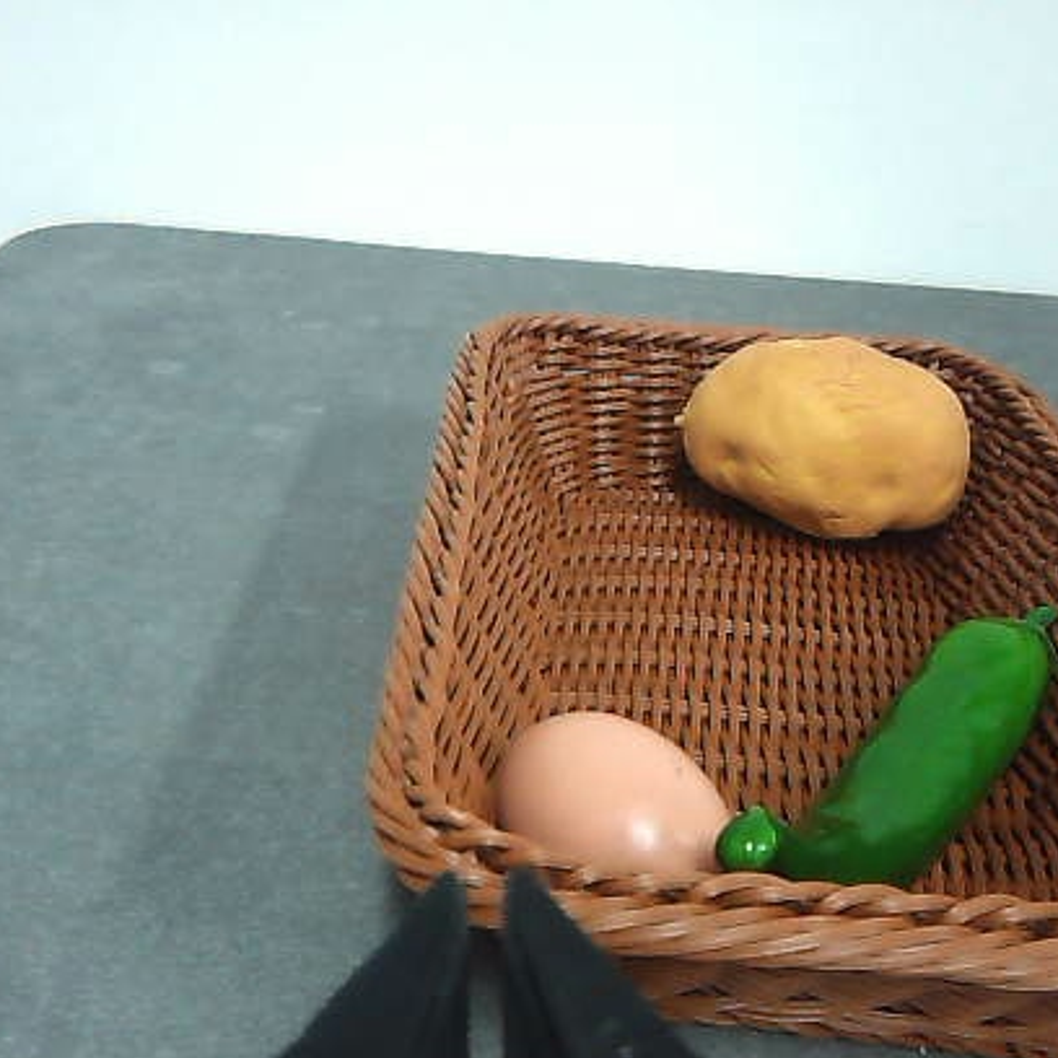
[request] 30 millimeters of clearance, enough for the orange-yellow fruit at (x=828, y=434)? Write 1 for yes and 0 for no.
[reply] 0
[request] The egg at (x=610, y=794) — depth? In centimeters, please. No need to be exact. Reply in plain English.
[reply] The z-distance from the camera to the egg at (x=610, y=794) is 24 centimeters.
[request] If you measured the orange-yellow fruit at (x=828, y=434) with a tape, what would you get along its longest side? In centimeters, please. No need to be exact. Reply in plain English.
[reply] Tip to tip, the orange-yellow fruit at (x=828, y=434) measures about 9 centimeters.
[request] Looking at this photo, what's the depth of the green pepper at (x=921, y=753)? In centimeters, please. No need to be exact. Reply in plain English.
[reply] Measured from the camera, the green pepper at (x=921, y=753) is 27 centimeters away.
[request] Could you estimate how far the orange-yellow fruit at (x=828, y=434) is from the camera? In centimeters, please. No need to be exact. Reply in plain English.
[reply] The distance between the lens and the orange-yellow fruit at (x=828, y=434) is 37 centimeters.
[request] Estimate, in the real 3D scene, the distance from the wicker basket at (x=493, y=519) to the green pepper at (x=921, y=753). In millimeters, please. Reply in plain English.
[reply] Going straight from the wicker basket at (x=493, y=519) to the green pepper at (x=921, y=753) covers 127 millimeters.
